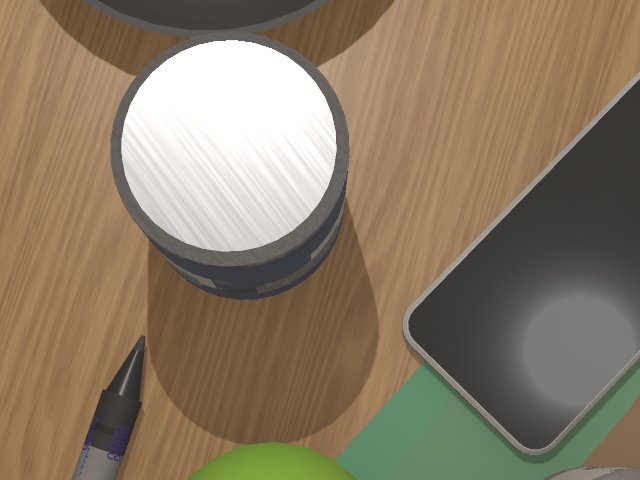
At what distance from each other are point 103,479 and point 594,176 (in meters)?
0.212

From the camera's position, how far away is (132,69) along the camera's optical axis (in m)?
0.577

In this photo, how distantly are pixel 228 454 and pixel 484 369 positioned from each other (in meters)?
0.103

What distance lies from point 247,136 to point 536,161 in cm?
15.2

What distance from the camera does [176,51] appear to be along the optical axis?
466 mm

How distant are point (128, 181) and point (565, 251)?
0.180 meters

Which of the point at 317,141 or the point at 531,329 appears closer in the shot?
the point at 317,141

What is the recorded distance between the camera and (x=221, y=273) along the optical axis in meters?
0.479

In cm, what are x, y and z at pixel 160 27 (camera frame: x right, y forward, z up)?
(-5.8, 54.3, 7.7)

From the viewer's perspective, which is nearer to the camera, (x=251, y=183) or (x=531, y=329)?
(x=251, y=183)

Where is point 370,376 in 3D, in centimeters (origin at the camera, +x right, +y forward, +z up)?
(1.9, 56.0, -5.1)

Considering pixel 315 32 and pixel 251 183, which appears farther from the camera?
pixel 315 32

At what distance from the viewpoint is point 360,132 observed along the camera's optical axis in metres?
0.573

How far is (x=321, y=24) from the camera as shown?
57.9cm

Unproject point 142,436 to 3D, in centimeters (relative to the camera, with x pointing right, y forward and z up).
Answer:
(-6.6, 55.7, -7.3)

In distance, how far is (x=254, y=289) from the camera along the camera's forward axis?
1.728 ft

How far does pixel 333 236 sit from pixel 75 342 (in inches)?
4.25

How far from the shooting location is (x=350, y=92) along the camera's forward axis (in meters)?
0.576

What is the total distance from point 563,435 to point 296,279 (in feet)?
0.371

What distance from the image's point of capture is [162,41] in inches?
22.77

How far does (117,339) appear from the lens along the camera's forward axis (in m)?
0.562
